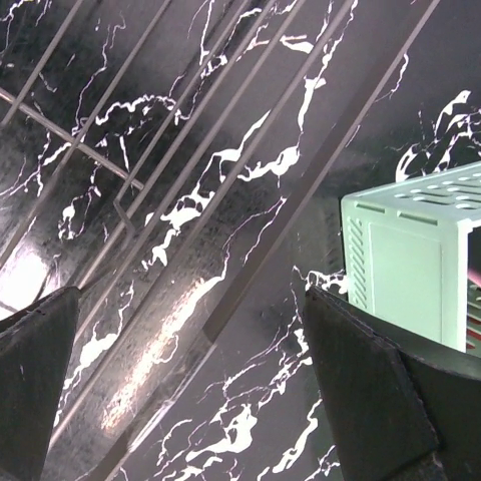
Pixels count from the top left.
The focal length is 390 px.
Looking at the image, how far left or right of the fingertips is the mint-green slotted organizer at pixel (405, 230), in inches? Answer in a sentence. The side-to-side move that centers the gripper on the mint-green slotted organizer is 5 in right.
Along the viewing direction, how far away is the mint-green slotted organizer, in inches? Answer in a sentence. The mint-green slotted organizer sits 8 in from the camera.
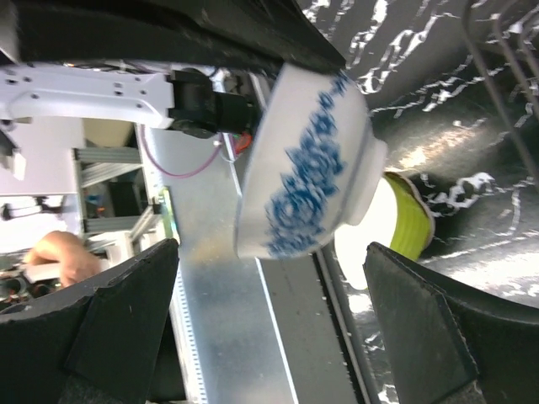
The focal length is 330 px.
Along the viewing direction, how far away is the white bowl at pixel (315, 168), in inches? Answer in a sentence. The white bowl at pixel (315, 168) sits 5 in from the camera.
